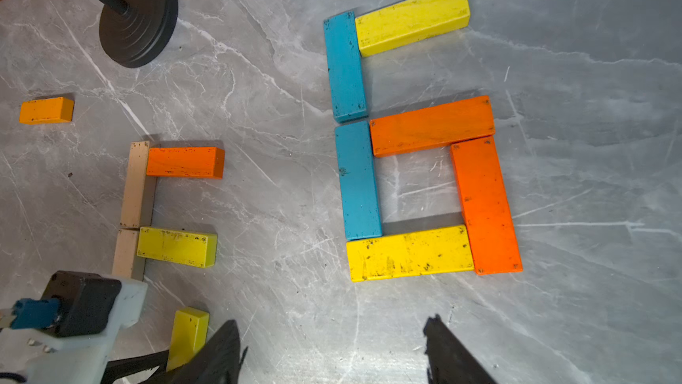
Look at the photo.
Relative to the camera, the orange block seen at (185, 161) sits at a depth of 0.279 metres.
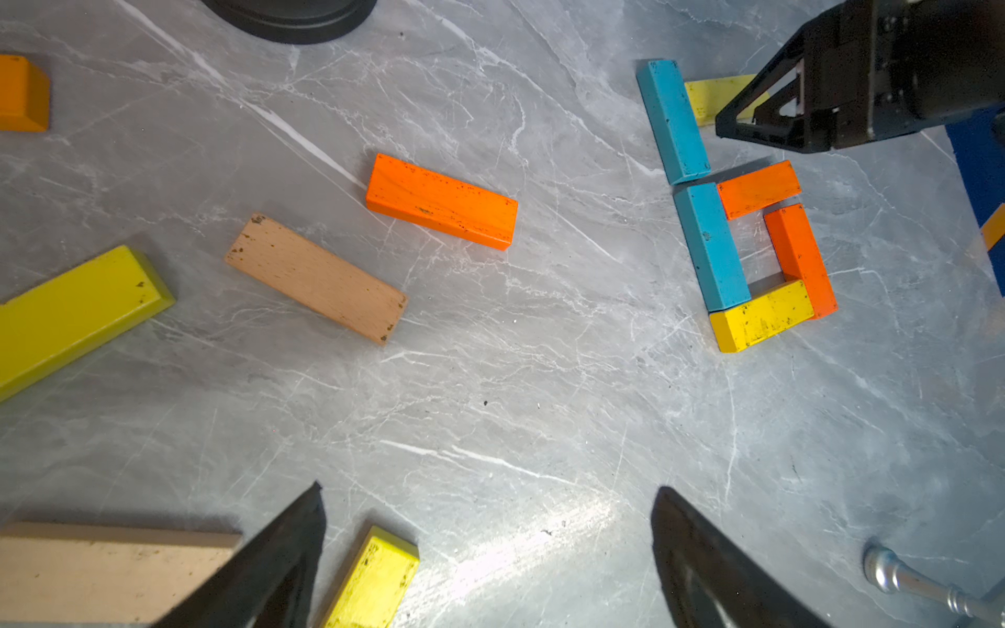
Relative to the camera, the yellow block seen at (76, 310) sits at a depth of 0.157 metres.
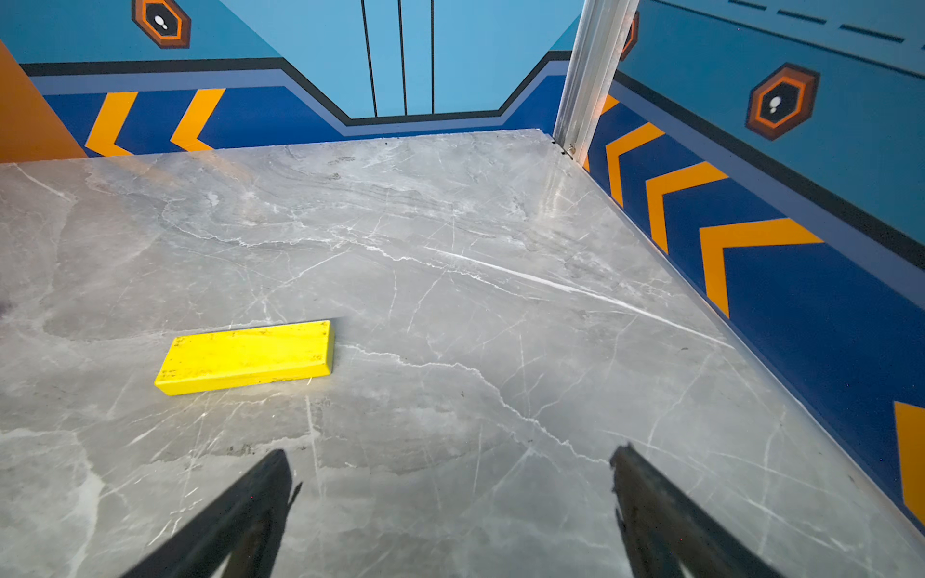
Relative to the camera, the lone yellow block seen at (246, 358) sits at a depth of 0.187 metres.
